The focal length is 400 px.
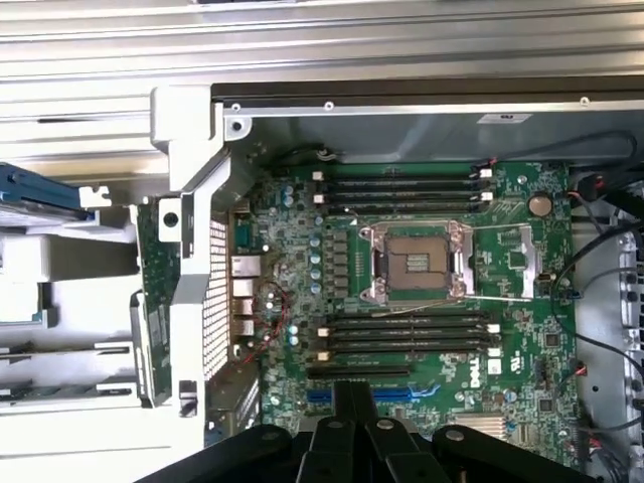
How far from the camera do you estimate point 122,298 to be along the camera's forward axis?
0.37 meters

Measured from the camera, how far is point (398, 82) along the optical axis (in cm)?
21.0

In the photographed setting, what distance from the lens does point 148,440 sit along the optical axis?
0.37m

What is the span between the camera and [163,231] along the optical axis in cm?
22.4

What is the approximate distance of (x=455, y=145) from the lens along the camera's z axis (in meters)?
0.31

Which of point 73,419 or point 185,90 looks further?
point 73,419

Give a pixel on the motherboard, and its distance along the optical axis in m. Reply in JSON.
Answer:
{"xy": [423, 292], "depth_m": 0.357}

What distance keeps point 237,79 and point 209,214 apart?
21.3 cm

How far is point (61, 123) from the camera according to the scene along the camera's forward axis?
1.261ft

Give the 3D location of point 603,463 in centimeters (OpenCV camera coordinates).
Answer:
(25.4, 19.6, 35.3)

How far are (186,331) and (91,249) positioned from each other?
134mm

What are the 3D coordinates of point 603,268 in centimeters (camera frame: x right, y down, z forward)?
(26.3, 2.1, 36.6)

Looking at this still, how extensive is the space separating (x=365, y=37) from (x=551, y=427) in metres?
0.40

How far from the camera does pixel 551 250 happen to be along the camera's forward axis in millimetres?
358

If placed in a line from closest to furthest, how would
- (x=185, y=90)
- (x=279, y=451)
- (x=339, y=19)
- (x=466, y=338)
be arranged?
(x=279, y=451) → (x=185, y=90) → (x=466, y=338) → (x=339, y=19)

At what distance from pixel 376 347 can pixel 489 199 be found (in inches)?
6.43

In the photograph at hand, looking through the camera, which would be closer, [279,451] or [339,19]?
[279,451]

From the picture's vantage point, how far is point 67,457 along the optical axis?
370 millimetres
